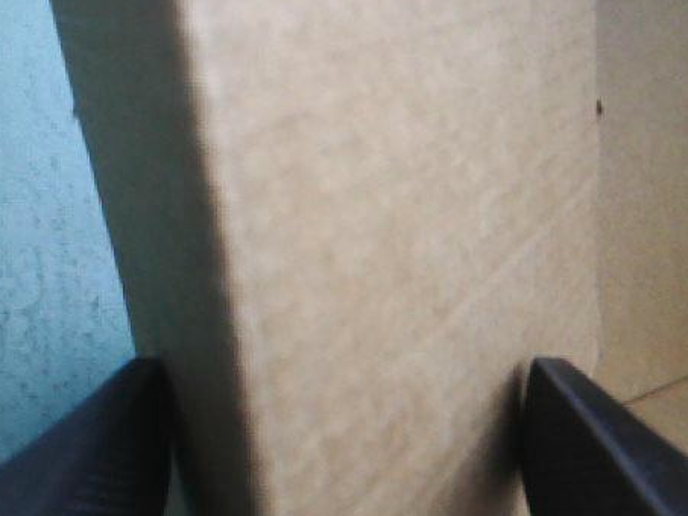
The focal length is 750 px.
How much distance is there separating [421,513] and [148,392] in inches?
1.63

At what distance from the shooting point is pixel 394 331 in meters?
0.098

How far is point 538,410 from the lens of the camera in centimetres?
11.2

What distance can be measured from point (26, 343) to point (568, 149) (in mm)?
259

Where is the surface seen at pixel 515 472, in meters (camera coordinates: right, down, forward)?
(0.030, 0.038, 0.134)

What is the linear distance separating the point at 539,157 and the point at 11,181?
0.287 m

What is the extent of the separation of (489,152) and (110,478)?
7.1 centimetres

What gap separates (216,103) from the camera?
0.072 m

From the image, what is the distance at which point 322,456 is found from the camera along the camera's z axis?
0.290 feet

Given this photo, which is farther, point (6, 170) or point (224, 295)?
point (6, 170)

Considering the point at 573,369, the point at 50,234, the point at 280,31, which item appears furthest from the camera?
the point at 50,234

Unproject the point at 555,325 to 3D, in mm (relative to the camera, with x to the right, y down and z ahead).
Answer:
(41, 13, 147)

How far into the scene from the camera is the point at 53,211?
35.3 cm

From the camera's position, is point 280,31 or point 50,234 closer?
point 280,31

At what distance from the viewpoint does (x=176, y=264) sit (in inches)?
3.56

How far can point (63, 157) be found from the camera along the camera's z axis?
0.365 meters

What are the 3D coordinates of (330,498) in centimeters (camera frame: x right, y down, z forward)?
(-0.2, 2.8, 9.0)

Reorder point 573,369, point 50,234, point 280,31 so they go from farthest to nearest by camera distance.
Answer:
point 50,234 → point 573,369 → point 280,31

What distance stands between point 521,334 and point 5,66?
12.99 inches

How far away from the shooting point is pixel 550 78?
138mm

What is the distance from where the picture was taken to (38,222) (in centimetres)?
34.8

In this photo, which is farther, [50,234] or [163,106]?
[50,234]

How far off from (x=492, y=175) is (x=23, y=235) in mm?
281
